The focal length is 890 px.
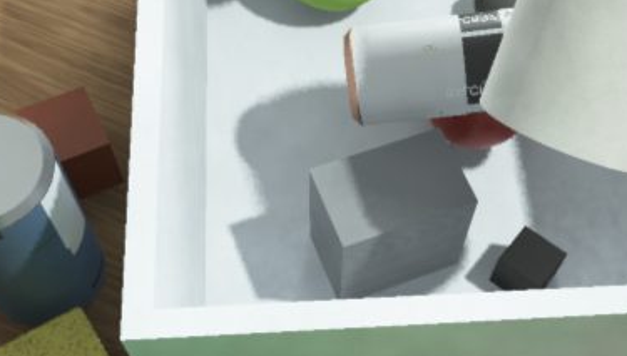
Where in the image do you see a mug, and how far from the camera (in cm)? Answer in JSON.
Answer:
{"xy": [624, 19], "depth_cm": 33.7}

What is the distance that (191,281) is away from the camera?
449 millimetres

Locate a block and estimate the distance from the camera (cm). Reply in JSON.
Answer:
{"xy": [527, 263], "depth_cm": 48.9}

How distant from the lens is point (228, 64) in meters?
0.596

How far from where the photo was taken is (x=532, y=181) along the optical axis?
550 mm

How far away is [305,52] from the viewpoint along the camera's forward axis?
1.971ft

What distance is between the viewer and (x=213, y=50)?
0.601 meters

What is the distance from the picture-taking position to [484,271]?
0.518 metres
